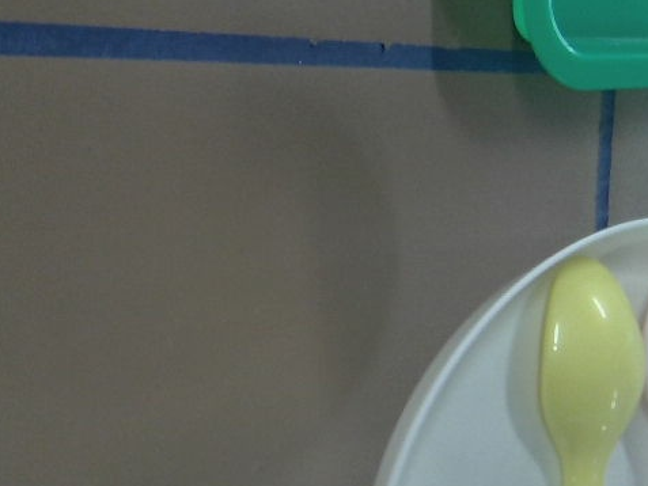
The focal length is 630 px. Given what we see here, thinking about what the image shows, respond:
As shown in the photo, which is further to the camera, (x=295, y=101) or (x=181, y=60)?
(x=295, y=101)

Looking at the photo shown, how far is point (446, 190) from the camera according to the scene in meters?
0.284

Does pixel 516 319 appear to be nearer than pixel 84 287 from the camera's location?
Yes

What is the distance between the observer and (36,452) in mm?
216

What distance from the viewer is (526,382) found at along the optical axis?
175 millimetres

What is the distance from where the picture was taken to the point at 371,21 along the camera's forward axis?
0.254 metres

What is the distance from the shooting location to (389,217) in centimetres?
27.1

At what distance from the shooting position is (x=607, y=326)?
16.9 cm

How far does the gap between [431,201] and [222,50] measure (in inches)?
4.39

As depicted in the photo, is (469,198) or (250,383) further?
(469,198)

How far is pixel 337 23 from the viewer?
9.75 inches

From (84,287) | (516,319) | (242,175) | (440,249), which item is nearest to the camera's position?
(516,319)

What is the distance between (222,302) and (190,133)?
6.4 centimetres

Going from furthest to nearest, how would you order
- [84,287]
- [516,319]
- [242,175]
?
[242,175], [84,287], [516,319]

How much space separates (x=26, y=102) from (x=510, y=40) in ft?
0.668

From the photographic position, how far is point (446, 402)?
6.45 inches

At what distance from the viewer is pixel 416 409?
0.515ft

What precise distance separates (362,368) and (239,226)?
8.7 cm

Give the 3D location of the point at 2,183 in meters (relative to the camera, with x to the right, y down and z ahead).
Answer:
(-0.103, -0.019, 0.200)

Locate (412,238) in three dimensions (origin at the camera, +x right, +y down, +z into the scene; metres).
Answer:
(0.039, -0.002, 0.279)

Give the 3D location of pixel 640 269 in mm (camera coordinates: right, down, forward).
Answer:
(92, 8, 184)

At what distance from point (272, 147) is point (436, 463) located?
0.132 m
